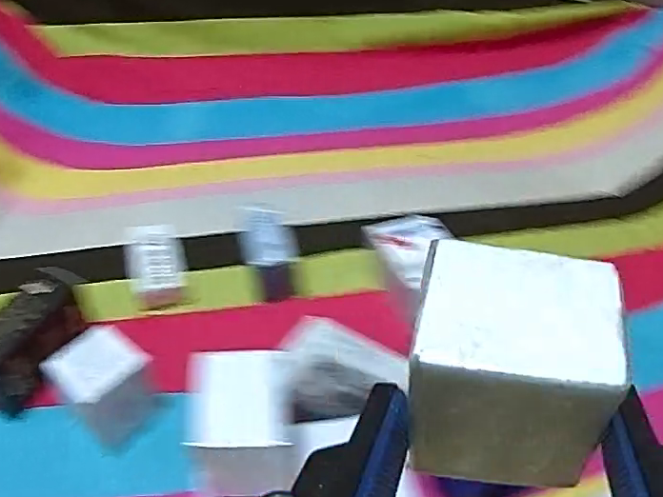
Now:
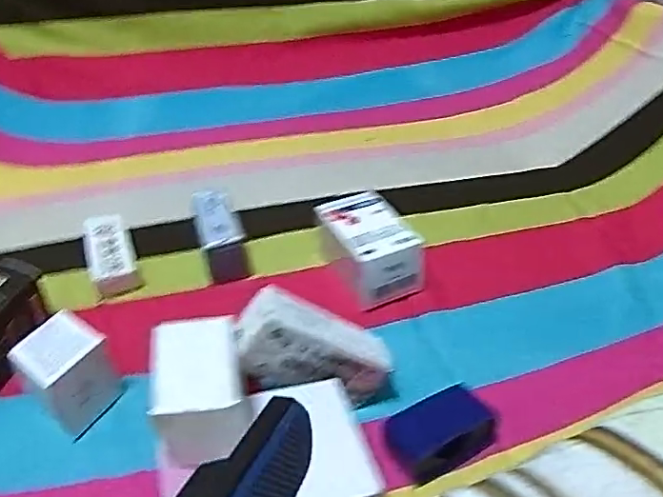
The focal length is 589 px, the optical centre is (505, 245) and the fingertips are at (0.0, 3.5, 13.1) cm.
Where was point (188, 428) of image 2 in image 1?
[226, 462]
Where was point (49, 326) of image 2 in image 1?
[86, 337]
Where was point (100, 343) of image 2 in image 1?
[140, 359]
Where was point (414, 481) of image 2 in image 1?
out of view
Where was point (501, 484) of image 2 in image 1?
out of view
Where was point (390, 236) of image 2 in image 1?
[442, 262]
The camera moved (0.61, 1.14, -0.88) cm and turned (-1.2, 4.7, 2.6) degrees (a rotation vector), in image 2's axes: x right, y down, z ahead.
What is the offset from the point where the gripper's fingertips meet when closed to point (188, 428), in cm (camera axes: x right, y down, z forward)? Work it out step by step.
In image 1: (226, 462)
Lens distortion: too large to triangulate
Depth by eye: about 18.1 cm
Right of the camera: about -11.3 cm
Down from the camera: about 6.5 cm
Offset = (right, down, depth) - fingertips = (-11.3, 6.5, 18.1) - (0.0, 3.5, 13.1) = (-11.3, 3.0, 5.0) cm
Between the fingers? no
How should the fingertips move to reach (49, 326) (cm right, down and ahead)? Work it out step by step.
In image 1: (86, 337)
Lens distortion: too large to triangulate
Depth by eye: about 22.7 cm
Right of the camera: about -22.9 cm
Down from the camera: about 4.1 cm
Offset = (right, down, depth) - fingertips = (-22.9, 4.1, 22.7) - (0.0, 3.5, 13.1) = (-22.9, 0.6, 9.6) cm
Between the fingers? no
